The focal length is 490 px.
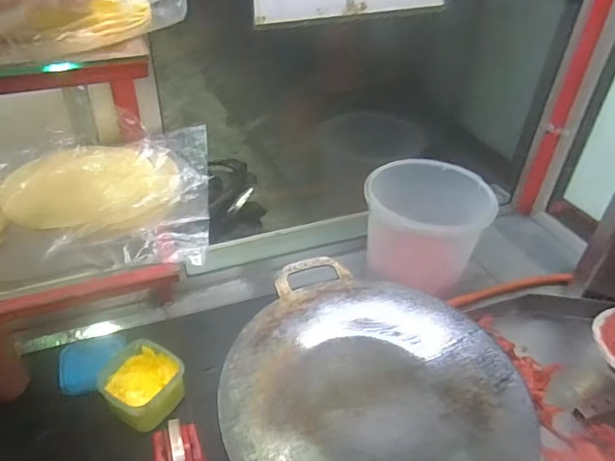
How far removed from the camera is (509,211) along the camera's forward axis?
3.687ft

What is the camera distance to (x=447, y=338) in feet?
2.003

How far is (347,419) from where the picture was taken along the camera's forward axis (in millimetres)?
534

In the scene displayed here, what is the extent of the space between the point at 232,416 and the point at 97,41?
1.244 feet

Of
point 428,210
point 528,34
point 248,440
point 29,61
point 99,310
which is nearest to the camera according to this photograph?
point 29,61

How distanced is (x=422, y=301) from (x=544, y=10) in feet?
2.363

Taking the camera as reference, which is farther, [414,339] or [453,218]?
[453,218]

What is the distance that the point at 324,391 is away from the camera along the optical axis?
0.559 m

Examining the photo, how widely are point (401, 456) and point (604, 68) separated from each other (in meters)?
0.767

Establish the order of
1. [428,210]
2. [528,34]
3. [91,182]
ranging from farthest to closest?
1. [528,34]
2. [428,210]
3. [91,182]

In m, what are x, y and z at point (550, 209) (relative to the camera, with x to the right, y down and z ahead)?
(0.503, -0.042, 1.055)

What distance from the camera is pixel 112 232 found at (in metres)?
0.530

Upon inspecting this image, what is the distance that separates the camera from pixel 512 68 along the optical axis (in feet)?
3.827

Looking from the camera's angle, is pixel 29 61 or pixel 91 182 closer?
pixel 29 61

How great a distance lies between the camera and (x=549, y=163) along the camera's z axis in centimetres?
102.9

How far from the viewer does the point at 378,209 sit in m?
0.818

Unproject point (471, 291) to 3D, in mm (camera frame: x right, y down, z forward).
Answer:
(305, 114, 937)

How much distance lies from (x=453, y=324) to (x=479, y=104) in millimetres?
880

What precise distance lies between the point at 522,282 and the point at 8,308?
782 millimetres

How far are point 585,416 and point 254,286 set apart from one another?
20.75 inches

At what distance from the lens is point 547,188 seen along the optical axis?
1.044 meters

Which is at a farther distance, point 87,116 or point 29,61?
point 87,116

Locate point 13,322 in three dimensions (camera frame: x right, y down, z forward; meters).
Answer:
(-0.452, 0.141, 0.731)
